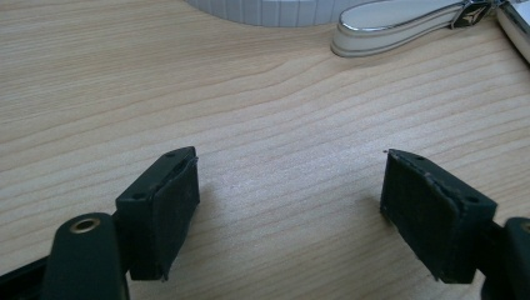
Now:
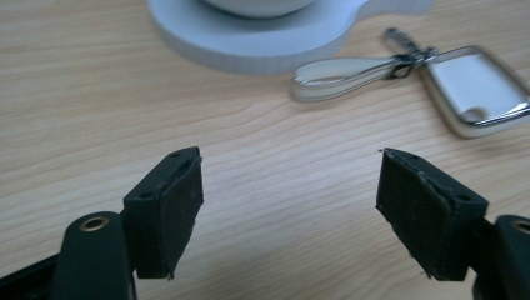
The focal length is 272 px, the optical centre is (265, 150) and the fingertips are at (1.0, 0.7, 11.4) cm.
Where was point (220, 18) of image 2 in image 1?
out of view
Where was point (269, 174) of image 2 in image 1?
[313, 143]
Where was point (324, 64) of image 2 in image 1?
[376, 6]
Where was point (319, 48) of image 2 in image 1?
out of view
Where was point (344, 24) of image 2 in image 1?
out of view
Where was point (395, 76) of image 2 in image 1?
[463, 23]
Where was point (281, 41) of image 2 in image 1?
out of view
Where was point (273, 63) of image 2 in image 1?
[309, 11]
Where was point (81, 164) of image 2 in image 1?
[82, 135]
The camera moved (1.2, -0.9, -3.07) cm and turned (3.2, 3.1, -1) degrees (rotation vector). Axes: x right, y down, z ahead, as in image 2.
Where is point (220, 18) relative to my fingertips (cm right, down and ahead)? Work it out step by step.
In image 1: out of view, so can't triangulate
Depth by eye: about 20.0 cm
Right of the camera = (x - centre x) * depth / focal length = (220 - 265) * 20.0 / 272 = -3.3 cm
Down from the camera = (y - centre y) * depth / focal length = (18 - 150) * 20.0 / 272 = -9.7 cm
From the fingertips = (right, down, depth) - fingertips = (-3.3, -9.7, 20.0) - (1.0, 0.7, 11.4) = (-4.3, -10.4, 8.6) cm
Between the fingers? no
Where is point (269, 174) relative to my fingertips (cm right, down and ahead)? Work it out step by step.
In image 1: (313, 143)
Lens distortion: small
Corrected for the turn = (313, 143) rotated by (-3.2, -3.1, 1) degrees = (298, 159)
Disparity in x = 298 - 269 = 29 px
Pixels from centre = 298 - 265 = 33 px
Depth = (focal length * move right - pixels from centre * move ahead) / disparity = (272 * 1.2 - 33 * (-3.07)) / 29 = (326.4 - (-101.31)) / 29 = 427.71 / 29 = 14.7 cm
Right of the camera = (x - centre x) * depth / focal length = (269 - 265) * 14.7 / 272 = 0.2 cm
Down from the camera = (y - centre y) * depth / focal length = (174 - 150) * 14.7 / 272 = 1.3 cm
From the fingertips = (right, down, depth) - fingertips = (0.2, 1.3, 14.7) - (1.0, 0.7, 11.4) = (-0.8, 0.6, 3.3) cm
Between the fingers? no
